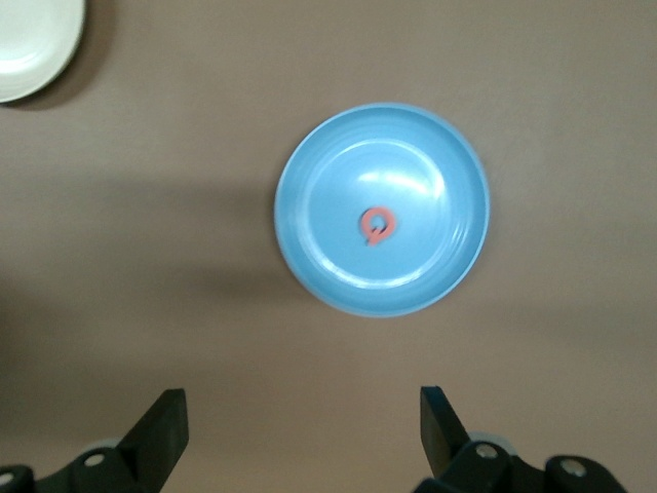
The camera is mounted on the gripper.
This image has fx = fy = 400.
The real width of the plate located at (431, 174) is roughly 198 millimeters.
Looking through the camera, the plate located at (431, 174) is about 378 millimeters away.
